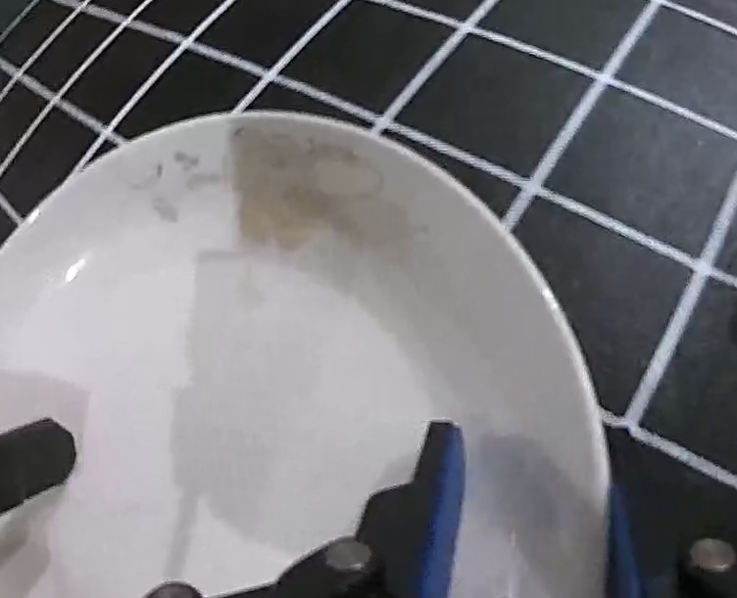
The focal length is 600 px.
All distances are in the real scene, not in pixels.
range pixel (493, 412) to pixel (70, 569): 0.12 m
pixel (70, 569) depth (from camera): 0.13 m
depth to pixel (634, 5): 0.17 m
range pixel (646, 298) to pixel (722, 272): 0.02 m
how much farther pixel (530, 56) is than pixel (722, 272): 0.04 m
